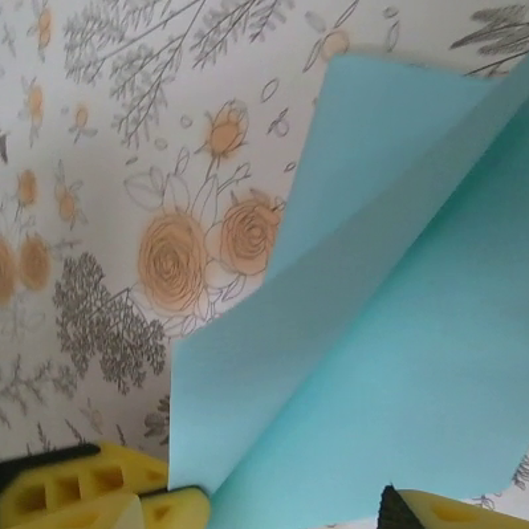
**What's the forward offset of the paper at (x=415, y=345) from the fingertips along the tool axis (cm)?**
It's 6.1 centimetres.

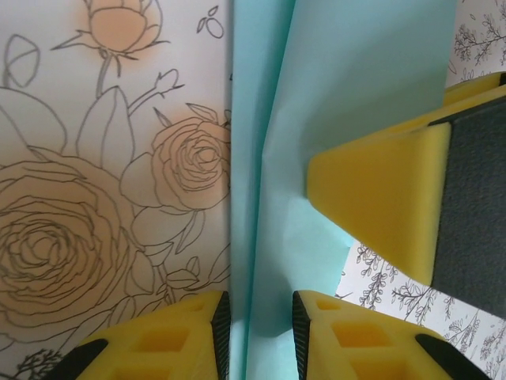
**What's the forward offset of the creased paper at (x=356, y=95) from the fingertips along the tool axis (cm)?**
It's 2.9 centimetres.

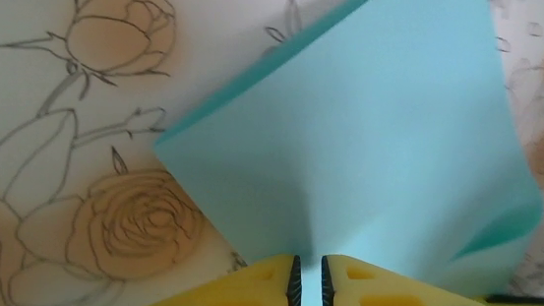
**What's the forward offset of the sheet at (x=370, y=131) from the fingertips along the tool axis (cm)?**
It's 2.4 centimetres.

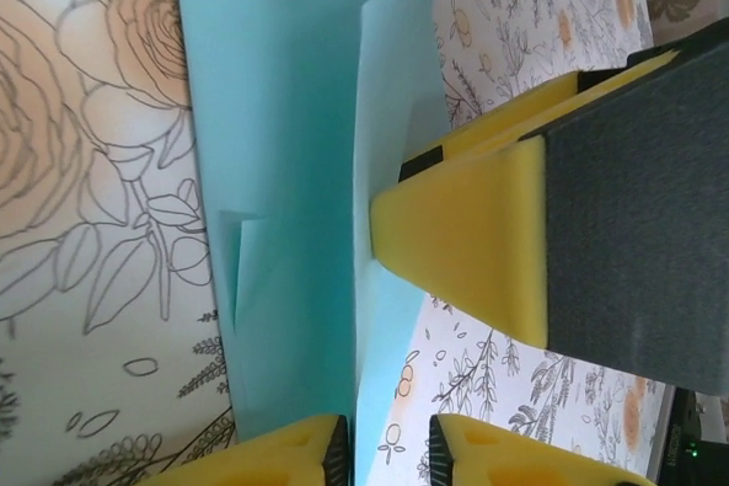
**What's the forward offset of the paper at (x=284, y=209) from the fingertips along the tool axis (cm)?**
It's 3.1 centimetres.

